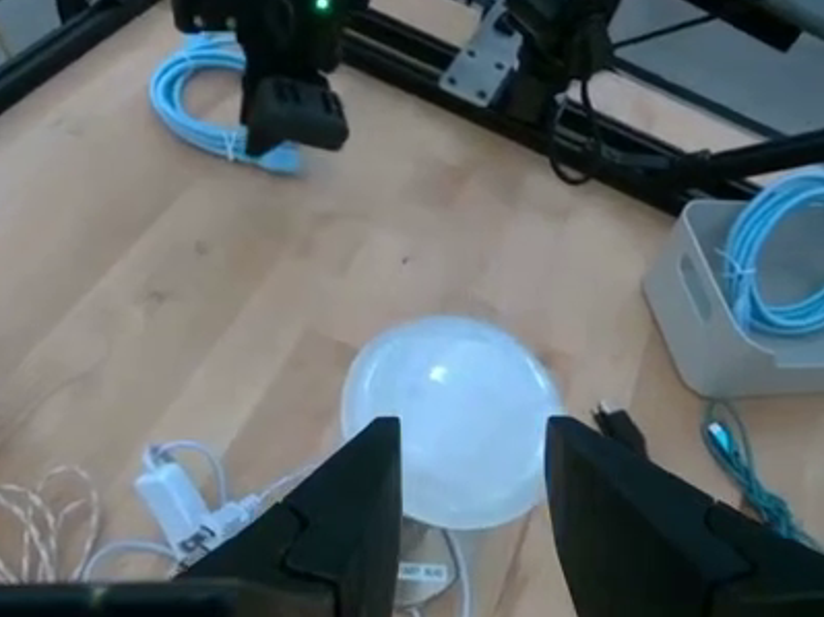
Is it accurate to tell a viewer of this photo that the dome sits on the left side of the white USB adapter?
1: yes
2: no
2: no

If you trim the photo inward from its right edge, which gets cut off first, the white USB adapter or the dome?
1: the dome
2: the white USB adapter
1: the dome

